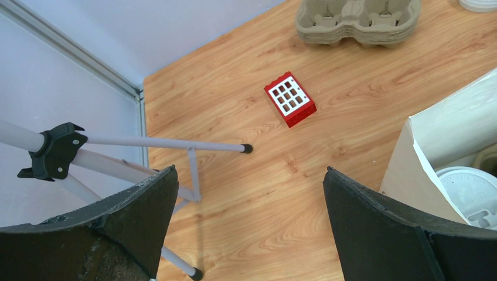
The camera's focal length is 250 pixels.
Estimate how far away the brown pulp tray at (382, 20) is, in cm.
42.8
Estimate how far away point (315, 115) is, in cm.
49.1
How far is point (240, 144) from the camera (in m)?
0.485
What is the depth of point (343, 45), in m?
0.527
